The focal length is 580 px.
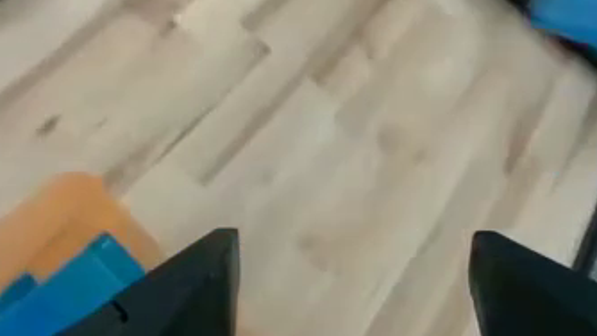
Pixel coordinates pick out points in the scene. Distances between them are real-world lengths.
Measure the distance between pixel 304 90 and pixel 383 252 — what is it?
170mm

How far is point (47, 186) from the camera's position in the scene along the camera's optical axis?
0.448m

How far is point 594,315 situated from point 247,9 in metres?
0.539

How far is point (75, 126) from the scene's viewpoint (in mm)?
474

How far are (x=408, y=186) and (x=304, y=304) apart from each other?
0.155 m

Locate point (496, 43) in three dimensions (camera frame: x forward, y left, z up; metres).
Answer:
(0.658, -0.227, 0.143)

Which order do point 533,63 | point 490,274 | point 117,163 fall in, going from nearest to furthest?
1. point 490,274
2. point 117,163
3. point 533,63

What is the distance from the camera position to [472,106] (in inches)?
23.99

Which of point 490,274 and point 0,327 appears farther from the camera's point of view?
point 0,327

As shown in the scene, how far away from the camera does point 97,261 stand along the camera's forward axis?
0.417 meters

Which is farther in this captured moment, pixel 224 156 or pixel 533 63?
pixel 533 63

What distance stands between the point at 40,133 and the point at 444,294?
36.5 cm

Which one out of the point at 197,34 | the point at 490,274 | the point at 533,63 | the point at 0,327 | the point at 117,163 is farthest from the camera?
the point at 533,63

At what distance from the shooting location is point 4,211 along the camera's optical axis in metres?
0.432

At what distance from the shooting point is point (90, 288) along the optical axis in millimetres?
411

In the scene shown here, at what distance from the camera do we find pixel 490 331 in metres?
0.097

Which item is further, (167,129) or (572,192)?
(572,192)

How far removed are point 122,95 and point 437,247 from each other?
31.0 centimetres

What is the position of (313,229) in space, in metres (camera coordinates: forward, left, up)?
(0.500, -0.013, -0.053)

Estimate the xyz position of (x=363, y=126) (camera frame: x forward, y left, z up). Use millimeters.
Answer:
(559, -63, 41)

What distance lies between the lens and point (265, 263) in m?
0.475

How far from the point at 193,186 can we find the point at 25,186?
0.128m

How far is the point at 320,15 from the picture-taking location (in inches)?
23.54
